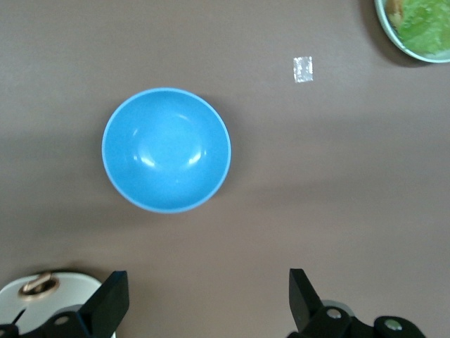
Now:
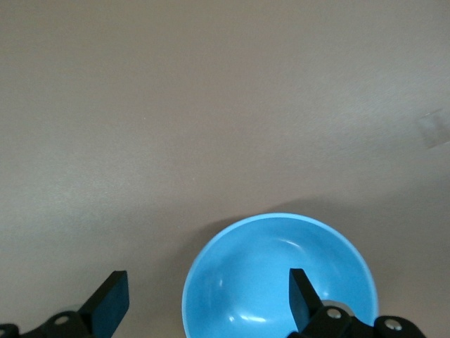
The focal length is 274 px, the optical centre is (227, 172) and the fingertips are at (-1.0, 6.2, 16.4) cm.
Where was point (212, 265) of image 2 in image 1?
[130, 115]
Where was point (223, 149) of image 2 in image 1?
[153, 41]
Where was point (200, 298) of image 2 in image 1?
[116, 136]
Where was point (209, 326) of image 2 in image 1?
[119, 156]
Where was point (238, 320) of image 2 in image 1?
[139, 159]
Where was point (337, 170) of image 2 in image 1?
[232, 79]
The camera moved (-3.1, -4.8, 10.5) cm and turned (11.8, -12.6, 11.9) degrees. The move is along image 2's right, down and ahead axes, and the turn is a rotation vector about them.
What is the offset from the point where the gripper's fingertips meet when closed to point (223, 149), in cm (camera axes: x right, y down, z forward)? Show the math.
Match in image 1: (153, 41)
Lens distortion: small
Corrected for the turn = (153, 41) rotated by (-11.8, 12.6, -11.9) degrees = (200, 118)
Shift in y = 118 - 149 = -31 px
Pixels from centre = 118 - 172 = -54 px
Depth = (focal length × move down - pixels from centre × move ahead) / shift = (274 × (-4.8) - (-54) × 10.5) / (-31) = (-1315.2 - (-567)) / (-31) = -748.2 / (-31) = 24.1 cm
Right of the camera = (x - centre x) × depth / focal length = (223 - 227) × 24.1 / 274 = -0.4 cm
Down from the camera = (y - centre y) × depth / focal length = (149 - 172) × 24.1 / 274 = -2.0 cm
From the fingertips = (right, down, depth) - fingertips = (-0.4, -2.0, 24.1) - (-1.0, 6.2, 16.4) = (0.6, -8.2, 7.7) cm
Is that point where the fingertips would close? no
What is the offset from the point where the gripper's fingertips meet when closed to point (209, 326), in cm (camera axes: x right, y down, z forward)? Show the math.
Match in image 1: (119, 156)
Lens distortion: small
Corrected for the turn = (119, 156) rotated by (-11.8, 12.6, -11.9) degrees = (187, 228)
Shift in y = 228 - 326 = -98 px
Pixels from centre = 228 - 172 = 56 px
Depth = (focal length × move down - pixels from centre × move ahead) / shift = (274 × (-4.8) - 56 × 10.5) / (-98) = (-1315.2 - 588) / (-98) = -1903.2 / (-98) = 19.4 cm
Right of the camera ≈ -1.2 cm
Down from the camera ≈ 11.0 cm
From the fingertips = (right, down, depth) - fingertips = (-1.2, 11.0, 19.4) - (-1.0, 6.2, 16.4) = (-0.2, 4.8, 3.0) cm
Is that point where the fingertips would close? no
